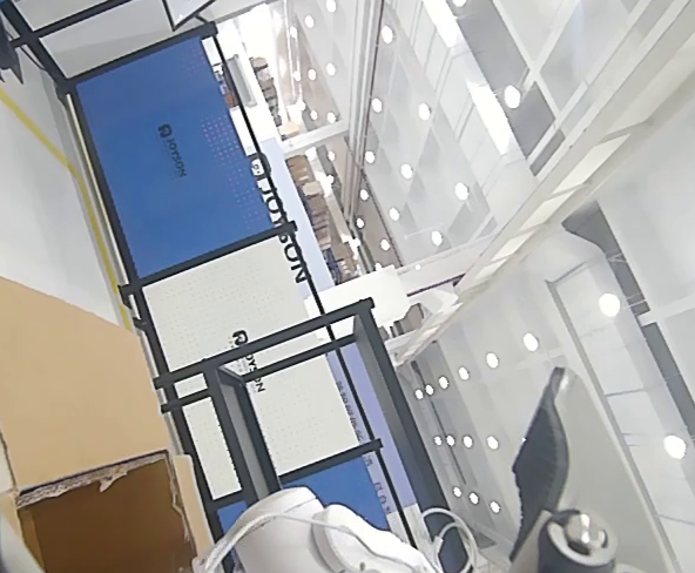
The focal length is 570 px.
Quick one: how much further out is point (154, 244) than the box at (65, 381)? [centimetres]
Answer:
317
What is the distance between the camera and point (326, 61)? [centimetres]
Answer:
527
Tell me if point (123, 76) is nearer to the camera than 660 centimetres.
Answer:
Yes
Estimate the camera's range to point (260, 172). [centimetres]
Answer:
369
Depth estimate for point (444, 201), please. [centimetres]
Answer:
589
